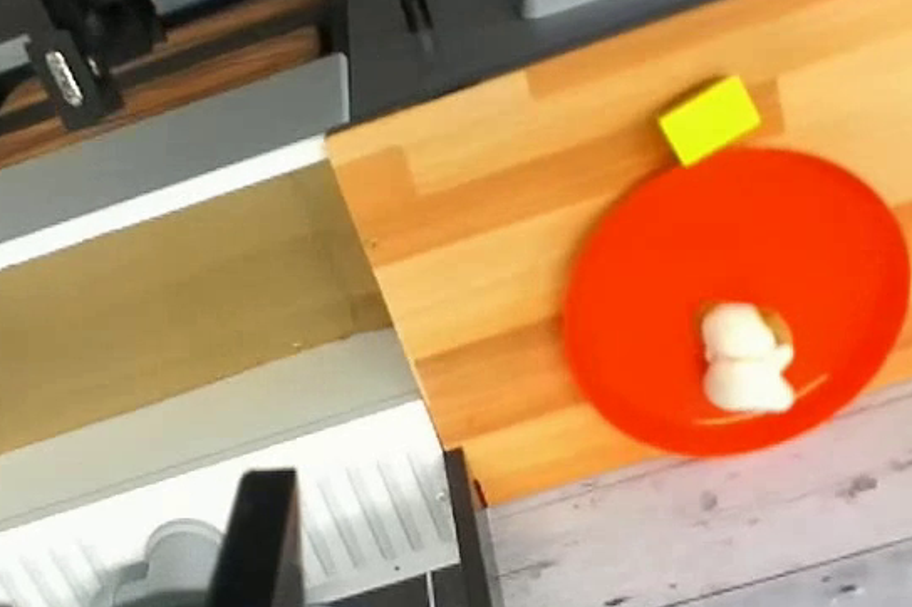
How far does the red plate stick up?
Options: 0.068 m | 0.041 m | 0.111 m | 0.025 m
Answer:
0.025 m
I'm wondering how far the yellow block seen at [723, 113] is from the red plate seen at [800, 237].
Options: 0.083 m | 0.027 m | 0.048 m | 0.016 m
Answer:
0.083 m
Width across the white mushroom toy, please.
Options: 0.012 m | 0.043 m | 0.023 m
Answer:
0.043 m
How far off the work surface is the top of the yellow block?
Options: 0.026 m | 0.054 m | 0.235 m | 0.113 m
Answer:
0.026 m
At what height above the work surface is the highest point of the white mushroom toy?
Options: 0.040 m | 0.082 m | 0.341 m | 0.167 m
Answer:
0.040 m
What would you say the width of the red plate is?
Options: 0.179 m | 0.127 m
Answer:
0.179 m
